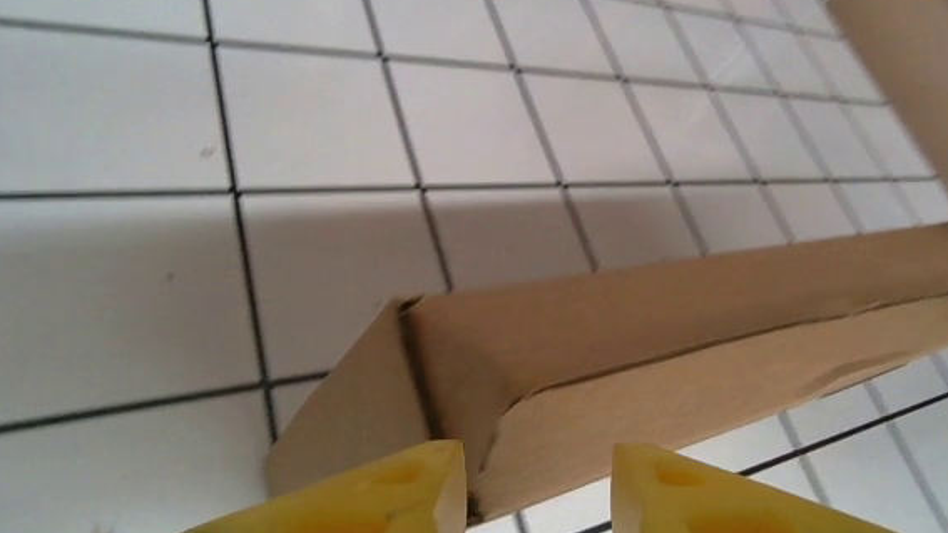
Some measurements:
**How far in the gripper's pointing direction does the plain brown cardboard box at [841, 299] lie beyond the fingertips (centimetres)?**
10.1 centimetres

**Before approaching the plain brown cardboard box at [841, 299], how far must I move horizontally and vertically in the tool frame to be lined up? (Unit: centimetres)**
9.3 centimetres right; 3.4 centimetres down

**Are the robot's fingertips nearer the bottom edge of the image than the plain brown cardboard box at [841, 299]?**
yes

